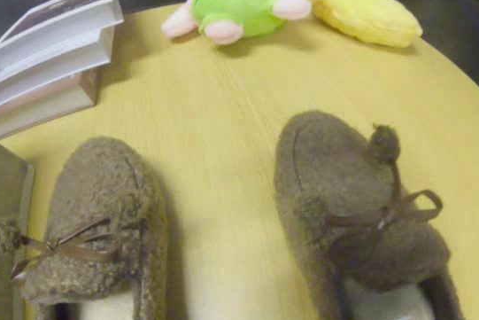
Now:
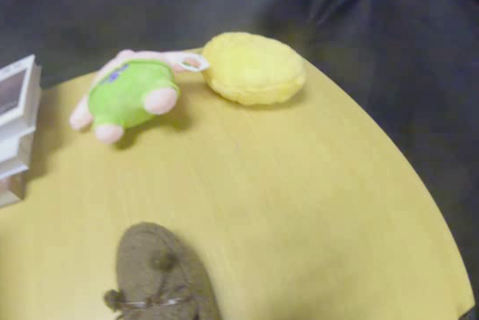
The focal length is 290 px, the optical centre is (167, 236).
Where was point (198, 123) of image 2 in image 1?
[320, 48]
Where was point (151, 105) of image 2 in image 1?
[282, 8]
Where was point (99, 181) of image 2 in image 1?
[209, 86]
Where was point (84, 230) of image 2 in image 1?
[194, 139]
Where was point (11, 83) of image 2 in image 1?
out of view
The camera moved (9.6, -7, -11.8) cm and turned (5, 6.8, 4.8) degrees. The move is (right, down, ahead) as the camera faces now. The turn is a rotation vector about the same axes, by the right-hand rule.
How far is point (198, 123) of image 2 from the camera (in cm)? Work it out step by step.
In image 1: (320, 48)
Lens distortion: too large to triangulate
Depth ≈ 42.4 cm
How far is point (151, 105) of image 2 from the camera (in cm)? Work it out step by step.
In image 1: (282, 8)
Lens distortion: too large to triangulate
Depth ≈ 34.4 cm
